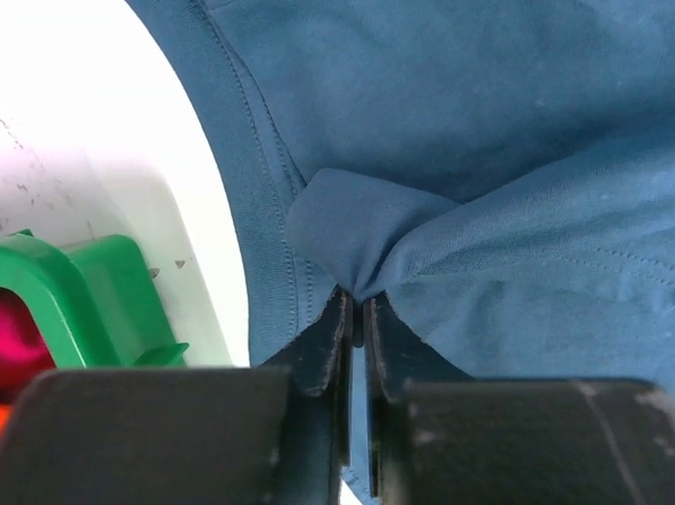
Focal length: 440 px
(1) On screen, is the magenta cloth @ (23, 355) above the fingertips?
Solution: No.
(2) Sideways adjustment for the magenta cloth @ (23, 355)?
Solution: Left by 11.3 centimeters.
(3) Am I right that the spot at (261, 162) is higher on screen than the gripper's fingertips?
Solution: Yes.
